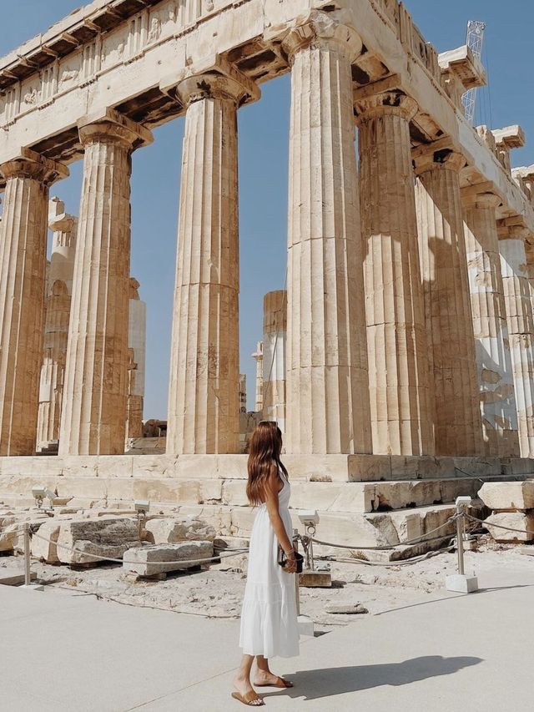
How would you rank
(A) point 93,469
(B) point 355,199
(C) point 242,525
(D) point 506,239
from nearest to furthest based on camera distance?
(C) point 242,525, (B) point 355,199, (A) point 93,469, (D) point 506,239

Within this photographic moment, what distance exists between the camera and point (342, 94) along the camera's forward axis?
42.7 ft

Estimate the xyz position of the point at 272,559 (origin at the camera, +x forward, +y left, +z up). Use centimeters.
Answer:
(427, -4, -140)

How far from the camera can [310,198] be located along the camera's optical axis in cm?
1241

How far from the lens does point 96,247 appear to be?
57.3 ft

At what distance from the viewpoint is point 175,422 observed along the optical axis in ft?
45.8

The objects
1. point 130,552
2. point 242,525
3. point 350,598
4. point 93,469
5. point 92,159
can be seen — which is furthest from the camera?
point 92,159

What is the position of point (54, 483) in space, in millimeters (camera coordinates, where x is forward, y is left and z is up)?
(15219, 5206, -3130)

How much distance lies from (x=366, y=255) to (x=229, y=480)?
710cm

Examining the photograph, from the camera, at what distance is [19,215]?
20797 mm

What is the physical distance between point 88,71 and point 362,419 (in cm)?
1407

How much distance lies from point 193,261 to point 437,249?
8305 mm

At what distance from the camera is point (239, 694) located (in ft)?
12.7

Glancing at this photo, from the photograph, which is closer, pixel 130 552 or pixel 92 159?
pixel 130 552

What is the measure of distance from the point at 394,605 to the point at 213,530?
4.36m

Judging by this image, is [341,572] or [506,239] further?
[506,239]

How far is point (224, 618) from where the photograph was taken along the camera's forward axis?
6.18 metres

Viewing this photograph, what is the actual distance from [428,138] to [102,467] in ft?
43.9

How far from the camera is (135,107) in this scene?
17.8 metres

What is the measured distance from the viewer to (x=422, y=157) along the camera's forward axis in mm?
19406

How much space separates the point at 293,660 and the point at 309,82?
37.9 feet

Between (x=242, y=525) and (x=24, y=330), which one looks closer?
(x=242, y=525)

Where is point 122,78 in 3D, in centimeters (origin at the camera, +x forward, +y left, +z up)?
(1762, 411, 789)
